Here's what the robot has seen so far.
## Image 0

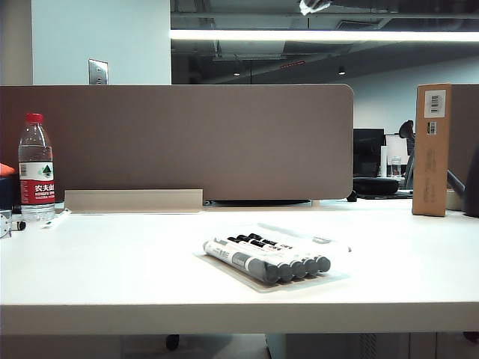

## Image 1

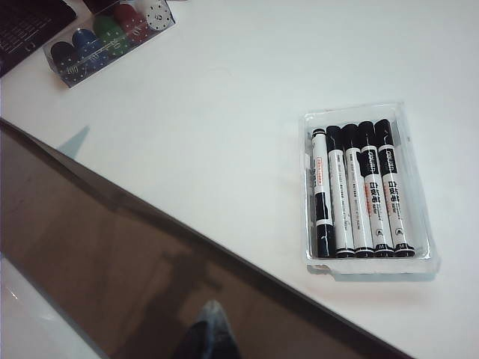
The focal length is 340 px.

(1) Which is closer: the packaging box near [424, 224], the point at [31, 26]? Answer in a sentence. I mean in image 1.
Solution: In the comparison between the packaging box near [424, 224] and the point at [31, 26], the closer to the camera is the packaging box near [424, 224].
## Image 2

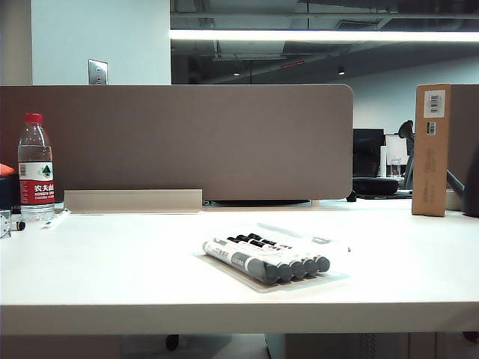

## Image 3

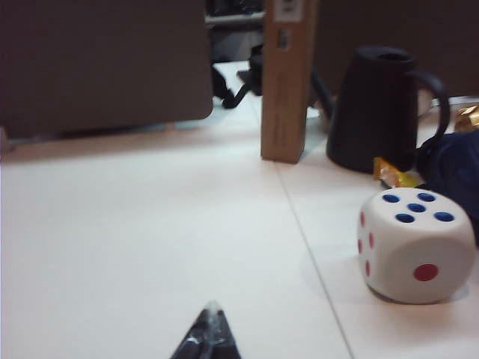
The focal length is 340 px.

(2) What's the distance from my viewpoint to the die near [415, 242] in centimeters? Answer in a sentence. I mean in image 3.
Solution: The estimated depth of the die near [415, 242] from the camera is 28.7 cm.
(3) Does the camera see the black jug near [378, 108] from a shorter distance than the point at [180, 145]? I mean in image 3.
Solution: yes
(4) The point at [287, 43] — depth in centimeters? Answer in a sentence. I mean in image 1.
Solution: Measured from the camera, the point at [287, 43] is 47.4 cm away.
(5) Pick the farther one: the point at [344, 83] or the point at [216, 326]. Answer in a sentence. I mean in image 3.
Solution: From the camera's viewpoint, the farther of the point at [344, 83] and the point at [216, 326] is the point at [344, 83].
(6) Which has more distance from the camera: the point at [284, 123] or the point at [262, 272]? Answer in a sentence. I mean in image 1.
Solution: Between the point at [262, 272] and the point at [284, 123], the object deeper in the scene is the point at [284, 123].
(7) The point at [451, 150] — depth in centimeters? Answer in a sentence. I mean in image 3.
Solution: The camera is separated from the point at [451, 150] by 44.6 cm.
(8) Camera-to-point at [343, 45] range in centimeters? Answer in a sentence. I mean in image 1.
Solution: The camera's distance to the point at [343, 45] comes out to 44.4 cm.
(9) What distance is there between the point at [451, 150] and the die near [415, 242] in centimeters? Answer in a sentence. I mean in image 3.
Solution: The direct distance between the point at [451, 150] and the die near [415, 242] works out to 22.2 cm.
